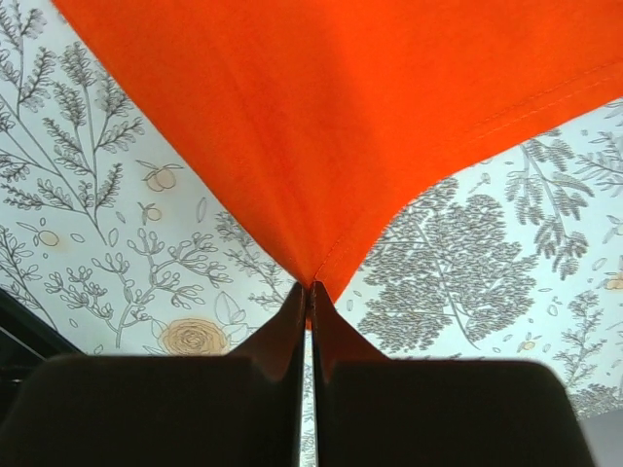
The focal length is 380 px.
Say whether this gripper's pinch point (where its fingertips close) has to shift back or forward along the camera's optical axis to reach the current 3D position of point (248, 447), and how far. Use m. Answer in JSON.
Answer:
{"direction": "back", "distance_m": 0.111}

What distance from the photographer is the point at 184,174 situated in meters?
0.17

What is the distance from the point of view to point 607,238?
0.21 metres

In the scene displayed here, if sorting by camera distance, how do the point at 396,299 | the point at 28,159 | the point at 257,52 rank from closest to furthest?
the point at 257,52 < the point at 28,159 < the point at 396,299

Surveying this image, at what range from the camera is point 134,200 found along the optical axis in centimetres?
17.8

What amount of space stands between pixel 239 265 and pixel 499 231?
5.45 inches

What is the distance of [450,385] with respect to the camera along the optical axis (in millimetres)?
32

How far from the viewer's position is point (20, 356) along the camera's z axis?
22.7cm

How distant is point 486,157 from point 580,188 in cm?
5.7

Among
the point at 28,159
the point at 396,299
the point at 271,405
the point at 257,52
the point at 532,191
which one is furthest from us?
the point at 396,299

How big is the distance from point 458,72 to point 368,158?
50mm

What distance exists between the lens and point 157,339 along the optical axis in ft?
0.76

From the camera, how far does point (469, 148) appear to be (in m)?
0.17

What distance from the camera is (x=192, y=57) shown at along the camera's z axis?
141 millimetres

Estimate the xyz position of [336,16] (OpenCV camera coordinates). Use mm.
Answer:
(9, -82, 140)

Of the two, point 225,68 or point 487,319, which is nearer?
point 225,68

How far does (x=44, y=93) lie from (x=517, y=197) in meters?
0.22

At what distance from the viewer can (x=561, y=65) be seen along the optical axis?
156 millimetres

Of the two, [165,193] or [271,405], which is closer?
[271,405]

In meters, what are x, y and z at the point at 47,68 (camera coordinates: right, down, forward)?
(-0.102, -0.065, 0.145)

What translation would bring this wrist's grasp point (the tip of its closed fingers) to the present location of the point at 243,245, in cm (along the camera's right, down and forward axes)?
(-3.3, -1.5, 4.7)

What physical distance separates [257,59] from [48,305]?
0.18 metres

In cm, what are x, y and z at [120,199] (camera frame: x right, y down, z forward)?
(-9.0, -1.8, 17.8)

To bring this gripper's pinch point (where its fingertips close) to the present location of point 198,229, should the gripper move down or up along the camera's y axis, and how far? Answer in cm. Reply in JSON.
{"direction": "up", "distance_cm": 2.3}

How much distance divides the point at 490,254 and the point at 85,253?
0.21m

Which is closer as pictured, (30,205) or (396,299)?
(30,205)

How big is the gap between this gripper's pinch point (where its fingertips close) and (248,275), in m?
0.07
